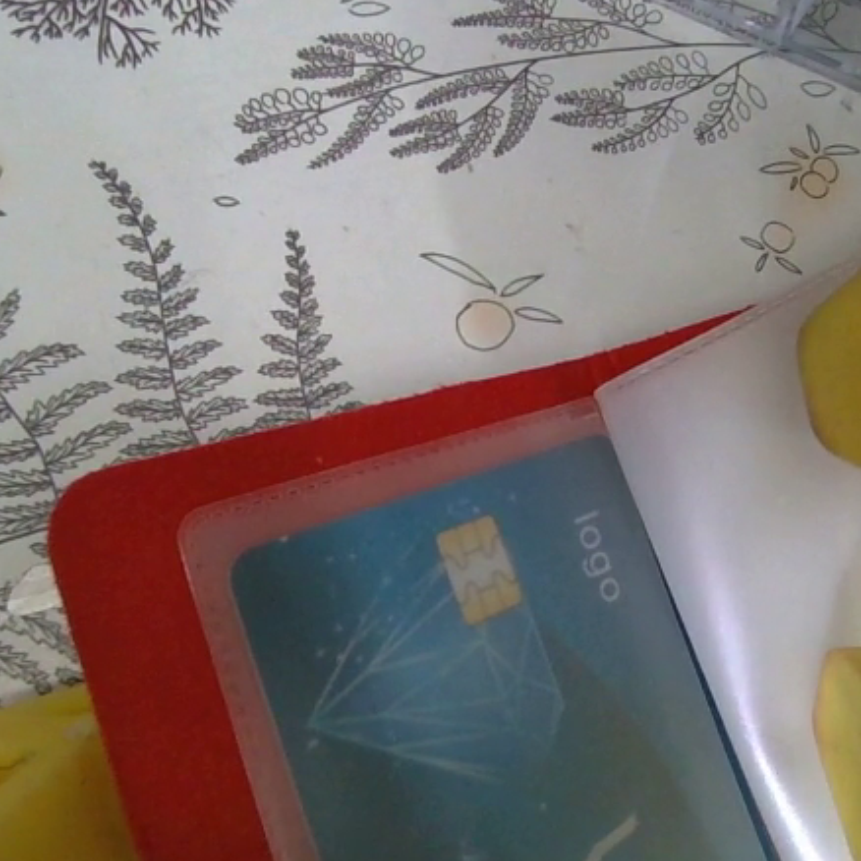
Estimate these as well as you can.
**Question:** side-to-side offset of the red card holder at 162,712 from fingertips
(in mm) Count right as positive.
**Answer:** -31

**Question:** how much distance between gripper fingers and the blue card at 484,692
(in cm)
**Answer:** 1.3

